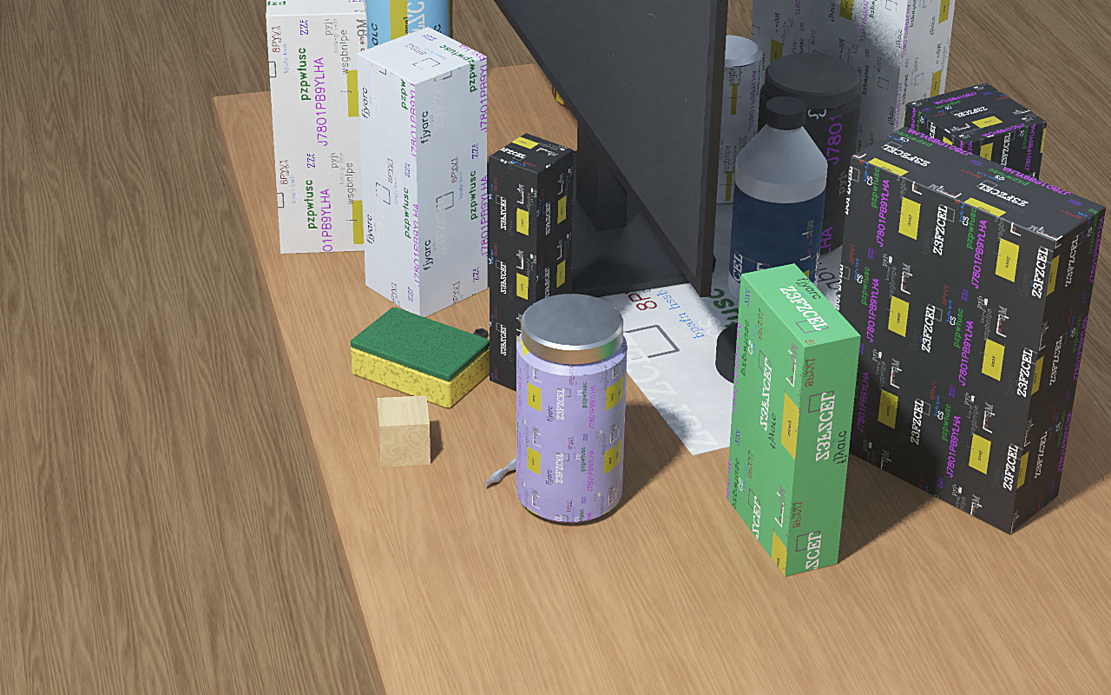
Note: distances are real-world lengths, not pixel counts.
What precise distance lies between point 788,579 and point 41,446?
1.462 meters

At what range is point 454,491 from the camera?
1.569 m

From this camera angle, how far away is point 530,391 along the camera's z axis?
4.884ft

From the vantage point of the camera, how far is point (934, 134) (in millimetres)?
1635

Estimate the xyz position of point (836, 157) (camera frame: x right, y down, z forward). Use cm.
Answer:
(22.0, -14.8, 178.5)

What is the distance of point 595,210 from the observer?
184.0 centimetres

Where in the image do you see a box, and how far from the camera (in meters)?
(526, 240), 1.595 meters

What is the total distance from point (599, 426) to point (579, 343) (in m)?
0.064

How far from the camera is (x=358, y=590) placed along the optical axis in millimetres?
1479

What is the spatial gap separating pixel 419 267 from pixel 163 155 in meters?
1.707

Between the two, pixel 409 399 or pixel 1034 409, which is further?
pixel 409 399

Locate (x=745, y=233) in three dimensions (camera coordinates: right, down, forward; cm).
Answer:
(14.5, -8.7, 174.5)

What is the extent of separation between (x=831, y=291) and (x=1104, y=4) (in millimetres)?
2224

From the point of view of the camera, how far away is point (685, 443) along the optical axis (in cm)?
161.9

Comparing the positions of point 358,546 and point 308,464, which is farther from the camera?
point 308,464

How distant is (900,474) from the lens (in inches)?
62.35

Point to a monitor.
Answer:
(635, 133)

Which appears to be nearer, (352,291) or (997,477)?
(997,477)

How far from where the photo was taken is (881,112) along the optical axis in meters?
1.824
